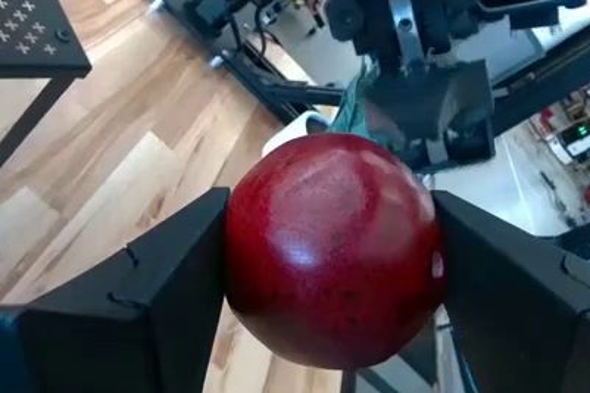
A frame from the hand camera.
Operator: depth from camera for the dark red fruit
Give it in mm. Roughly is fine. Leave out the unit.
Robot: 83
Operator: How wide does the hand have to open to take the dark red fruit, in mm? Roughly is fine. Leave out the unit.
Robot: 41
